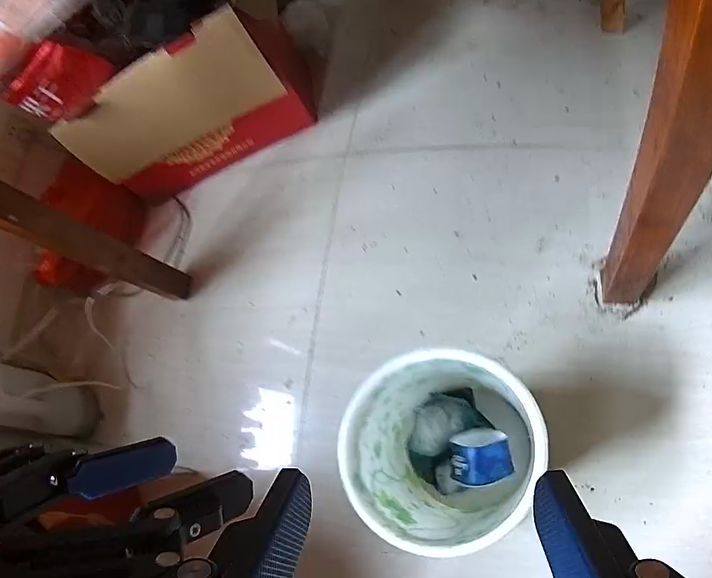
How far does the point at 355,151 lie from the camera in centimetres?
72.8

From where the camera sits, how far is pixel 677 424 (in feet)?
1.44

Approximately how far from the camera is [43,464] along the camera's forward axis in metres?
0.15

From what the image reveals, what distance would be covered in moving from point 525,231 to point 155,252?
2.139 ft

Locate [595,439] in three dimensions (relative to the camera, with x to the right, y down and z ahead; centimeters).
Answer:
(27.8, 17.0, 47.1)

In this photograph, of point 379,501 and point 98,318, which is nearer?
point 379,501

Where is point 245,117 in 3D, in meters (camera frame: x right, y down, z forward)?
(-0.184, -0.283, 0.717)

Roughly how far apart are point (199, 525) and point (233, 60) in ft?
2.04

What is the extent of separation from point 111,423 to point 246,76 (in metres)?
0.63

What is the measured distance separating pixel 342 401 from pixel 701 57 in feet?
1.80

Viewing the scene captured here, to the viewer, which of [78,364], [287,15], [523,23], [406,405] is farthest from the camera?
[287,15]

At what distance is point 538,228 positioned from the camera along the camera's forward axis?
1.901 ft

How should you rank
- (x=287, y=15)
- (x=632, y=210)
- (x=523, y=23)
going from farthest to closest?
(x=287, y=15) → (x=523, y=23) → (x=632, y=210)

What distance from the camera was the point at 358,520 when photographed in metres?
0.54

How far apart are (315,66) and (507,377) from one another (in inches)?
28.40

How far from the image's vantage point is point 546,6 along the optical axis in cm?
70.5

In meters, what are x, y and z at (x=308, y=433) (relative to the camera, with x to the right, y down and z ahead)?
(-0.067, 0.193, 0.608)

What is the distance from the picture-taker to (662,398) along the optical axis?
45.5 centimetres

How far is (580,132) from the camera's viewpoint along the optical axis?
602 millimetres

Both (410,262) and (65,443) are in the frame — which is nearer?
(410,262)

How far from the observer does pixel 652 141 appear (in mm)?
243

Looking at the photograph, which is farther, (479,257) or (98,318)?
(98,318)

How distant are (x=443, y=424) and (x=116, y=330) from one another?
651 mm
